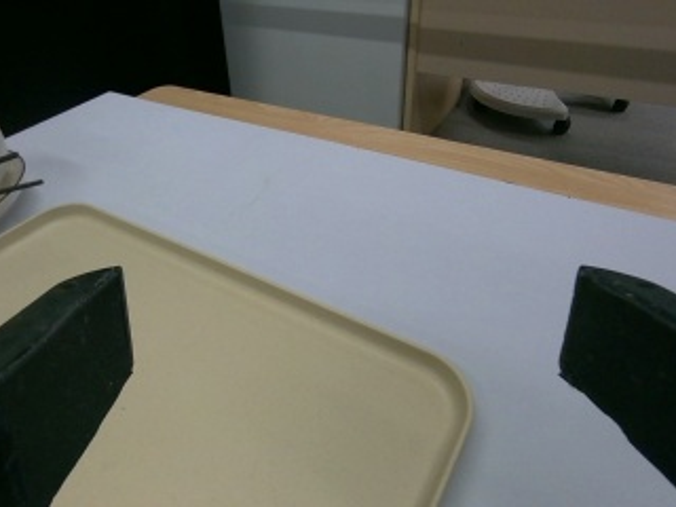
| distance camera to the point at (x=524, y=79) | 127.8 centimeters |
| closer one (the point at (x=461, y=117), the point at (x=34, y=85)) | The point at (x=34, y=85) |
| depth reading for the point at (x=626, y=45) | 113.1 centimeters |
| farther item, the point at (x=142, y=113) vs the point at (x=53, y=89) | The point at (x=53, y=89) |
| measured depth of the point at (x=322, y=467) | 22.1 centimeters |
